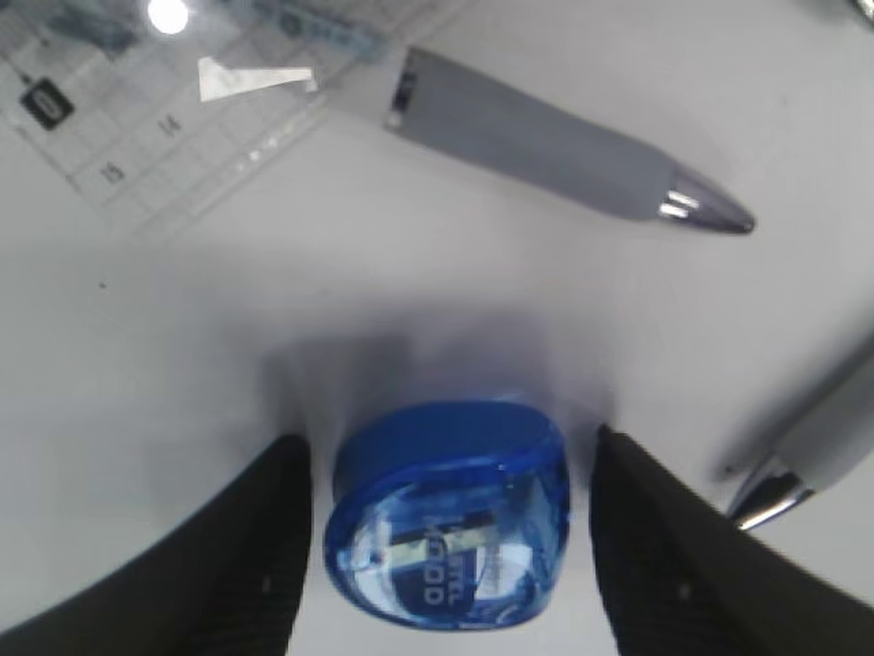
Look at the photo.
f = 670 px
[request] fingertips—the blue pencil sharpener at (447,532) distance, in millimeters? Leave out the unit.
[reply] 20
